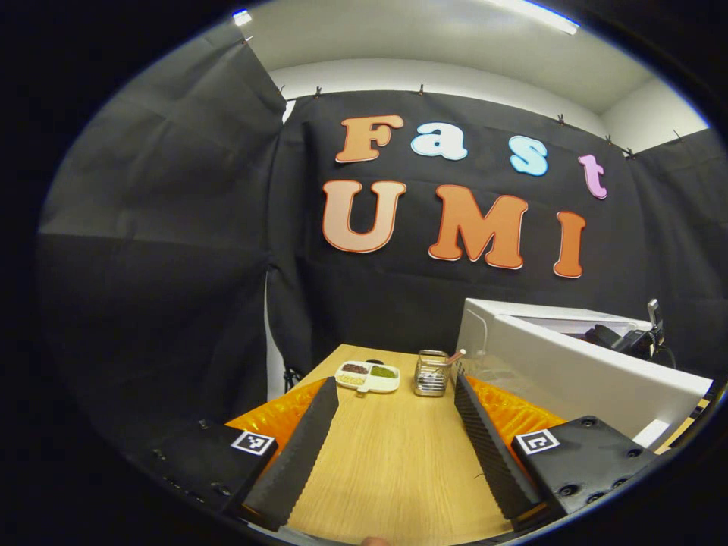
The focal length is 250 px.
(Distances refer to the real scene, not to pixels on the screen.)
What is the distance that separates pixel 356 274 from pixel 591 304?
3.461ft

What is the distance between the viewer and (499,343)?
31.9 cm

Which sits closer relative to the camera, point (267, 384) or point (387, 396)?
point (387, 396)

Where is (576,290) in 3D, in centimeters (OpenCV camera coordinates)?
(89.6, 8.2, 73.6)

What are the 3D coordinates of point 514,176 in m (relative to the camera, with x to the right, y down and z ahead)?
(0.608, -0.464, 0.789)

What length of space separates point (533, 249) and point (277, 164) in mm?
1189

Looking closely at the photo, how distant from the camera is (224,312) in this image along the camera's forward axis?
74.1cm

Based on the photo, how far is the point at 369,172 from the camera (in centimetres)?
89.7

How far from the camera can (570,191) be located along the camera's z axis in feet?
2.42

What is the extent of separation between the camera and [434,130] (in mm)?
865

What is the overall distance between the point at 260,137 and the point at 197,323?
2.899 ft

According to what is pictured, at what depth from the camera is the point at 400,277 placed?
0.87 metres

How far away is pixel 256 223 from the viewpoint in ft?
3.00

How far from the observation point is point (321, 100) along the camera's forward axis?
0.97 m

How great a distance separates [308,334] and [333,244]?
0.47 m

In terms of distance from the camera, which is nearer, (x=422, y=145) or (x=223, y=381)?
(x=223, y=381)

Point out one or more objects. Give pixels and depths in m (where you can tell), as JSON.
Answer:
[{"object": "wooden table", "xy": [393, 462]}, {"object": "white divided dish", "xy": [368, 376], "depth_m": 0.553}, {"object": "clear jar", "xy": [431, 372]}, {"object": "microwave", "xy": [590, 379]}]

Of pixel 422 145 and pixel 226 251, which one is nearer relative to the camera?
pixel 226 251
